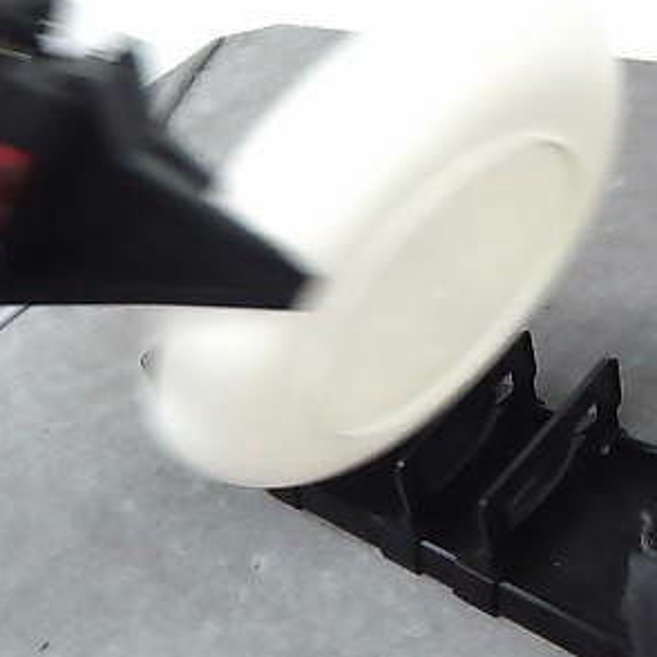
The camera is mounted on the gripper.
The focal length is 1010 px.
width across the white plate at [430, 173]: 17.8 centimeters.
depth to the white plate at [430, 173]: 28.5 centimeters.
